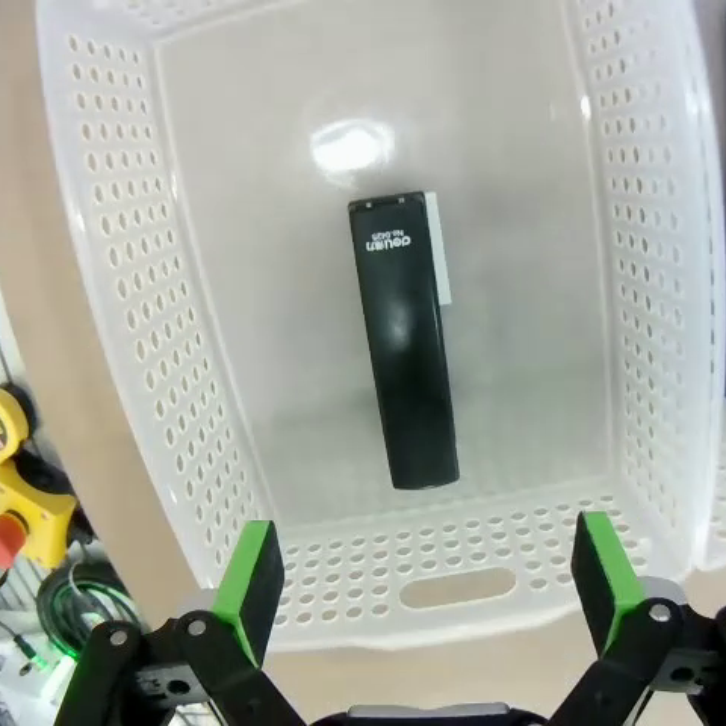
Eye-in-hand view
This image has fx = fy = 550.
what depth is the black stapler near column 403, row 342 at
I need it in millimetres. about 208 millimetres
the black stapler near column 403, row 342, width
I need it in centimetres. about 2.8 centimetres
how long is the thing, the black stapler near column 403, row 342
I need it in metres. about 0.115 metres
